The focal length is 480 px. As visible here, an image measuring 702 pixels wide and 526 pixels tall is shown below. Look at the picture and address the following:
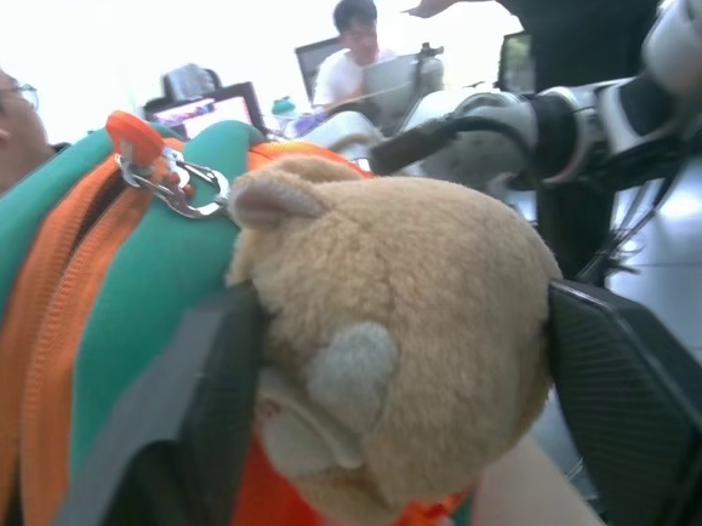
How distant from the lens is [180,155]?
0.130m

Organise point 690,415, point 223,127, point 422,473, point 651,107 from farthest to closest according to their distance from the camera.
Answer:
point 651,107 > point 223,127 > point 422,473 > point 690,415

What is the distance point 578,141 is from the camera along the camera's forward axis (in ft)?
1.100

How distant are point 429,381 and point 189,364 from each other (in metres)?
0.039

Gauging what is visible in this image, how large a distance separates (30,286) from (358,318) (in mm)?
80

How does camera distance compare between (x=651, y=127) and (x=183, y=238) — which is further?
(x=651, y=127)

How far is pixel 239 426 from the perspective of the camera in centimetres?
7.6

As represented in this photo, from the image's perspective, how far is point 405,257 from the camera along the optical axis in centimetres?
8.7

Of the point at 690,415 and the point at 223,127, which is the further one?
the point at 223,127

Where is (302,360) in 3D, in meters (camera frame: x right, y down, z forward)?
(-0.009, 0.018, 0.086)

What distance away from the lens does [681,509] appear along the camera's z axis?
0.062m

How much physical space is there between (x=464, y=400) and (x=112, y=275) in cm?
7.7

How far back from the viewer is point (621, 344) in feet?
0.238

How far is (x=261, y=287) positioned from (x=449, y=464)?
4.7 centimetres

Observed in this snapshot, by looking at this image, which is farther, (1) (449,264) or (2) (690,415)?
(1) (449,264)

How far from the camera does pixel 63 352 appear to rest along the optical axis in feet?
0.332

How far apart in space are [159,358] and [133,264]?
43 millimetres

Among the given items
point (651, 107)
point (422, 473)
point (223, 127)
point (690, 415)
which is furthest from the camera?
point (651, 107)

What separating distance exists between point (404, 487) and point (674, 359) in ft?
0.160

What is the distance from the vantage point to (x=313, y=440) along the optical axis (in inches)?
3.44

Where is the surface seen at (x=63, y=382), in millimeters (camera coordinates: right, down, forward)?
(-61, 25, 100)

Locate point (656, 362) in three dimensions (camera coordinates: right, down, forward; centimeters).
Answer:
(4.3, 1.4, 6.7)

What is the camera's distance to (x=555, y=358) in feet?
0.298
